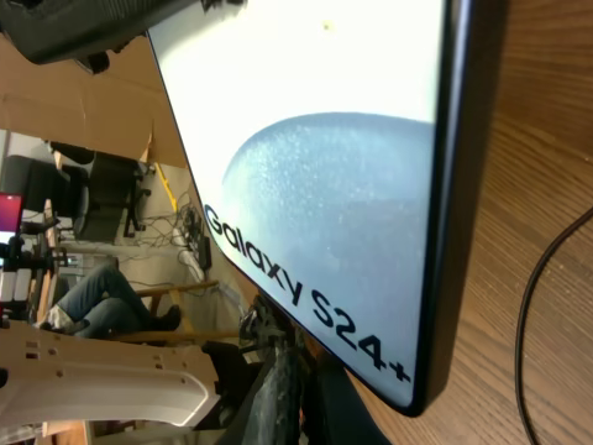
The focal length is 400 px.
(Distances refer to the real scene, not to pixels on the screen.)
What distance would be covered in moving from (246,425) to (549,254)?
0.337 m

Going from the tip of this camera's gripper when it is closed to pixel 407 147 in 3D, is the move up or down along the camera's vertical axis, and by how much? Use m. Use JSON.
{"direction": "up", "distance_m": 0.044}

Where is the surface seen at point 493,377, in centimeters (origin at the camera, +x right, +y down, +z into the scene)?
(17.4, 13.7, 34.4)

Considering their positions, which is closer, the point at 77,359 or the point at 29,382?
the point at 29,382

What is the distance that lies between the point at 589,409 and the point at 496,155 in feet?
0.718

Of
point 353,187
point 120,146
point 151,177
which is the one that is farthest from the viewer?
point 151,177

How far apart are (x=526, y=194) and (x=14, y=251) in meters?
2.382

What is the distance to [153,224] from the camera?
10.120ft

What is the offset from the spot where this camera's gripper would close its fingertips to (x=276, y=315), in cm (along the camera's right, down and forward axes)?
(-3.2, 9.7, 47.4)

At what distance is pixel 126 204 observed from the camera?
3340mm

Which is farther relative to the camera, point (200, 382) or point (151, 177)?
point (151, 177)

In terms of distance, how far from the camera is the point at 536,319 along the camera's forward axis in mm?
321

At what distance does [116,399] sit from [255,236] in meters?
0.313

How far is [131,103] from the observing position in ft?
2.414

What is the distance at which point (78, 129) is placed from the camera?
0.712 m

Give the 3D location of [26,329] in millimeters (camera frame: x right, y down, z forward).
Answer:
(-207, 82, 315)

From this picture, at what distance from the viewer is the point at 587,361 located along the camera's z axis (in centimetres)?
29.0

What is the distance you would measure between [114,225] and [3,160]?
0.868 metres

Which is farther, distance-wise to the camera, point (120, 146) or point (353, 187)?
point (120, 146)

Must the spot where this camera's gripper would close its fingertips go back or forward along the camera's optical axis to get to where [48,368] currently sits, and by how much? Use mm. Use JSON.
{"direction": "forward", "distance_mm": 208}

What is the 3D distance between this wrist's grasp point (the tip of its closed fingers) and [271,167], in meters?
0.048

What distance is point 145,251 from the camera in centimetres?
294.5

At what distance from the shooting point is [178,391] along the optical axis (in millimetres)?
371

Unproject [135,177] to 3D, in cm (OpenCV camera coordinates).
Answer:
(-131.0, -36.8, 331.3)

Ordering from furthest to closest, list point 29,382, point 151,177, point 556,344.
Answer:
point 151,177 → point 556,344 → point 29,382

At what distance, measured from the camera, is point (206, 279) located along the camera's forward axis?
229.9cm

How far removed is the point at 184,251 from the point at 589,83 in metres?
2.482
